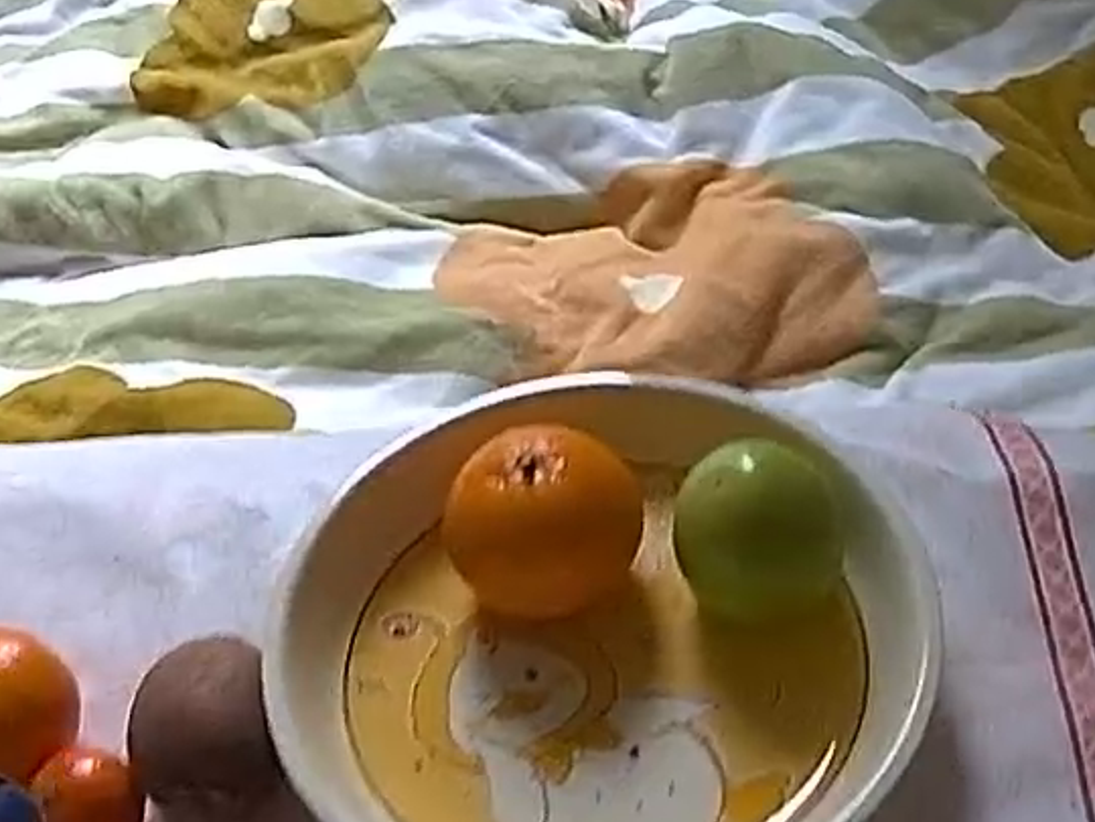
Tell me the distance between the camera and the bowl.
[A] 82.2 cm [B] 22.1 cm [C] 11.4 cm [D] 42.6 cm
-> [D]
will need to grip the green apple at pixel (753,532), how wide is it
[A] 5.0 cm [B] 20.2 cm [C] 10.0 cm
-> [A]
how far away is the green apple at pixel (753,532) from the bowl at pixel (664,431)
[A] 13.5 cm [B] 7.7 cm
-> [B]
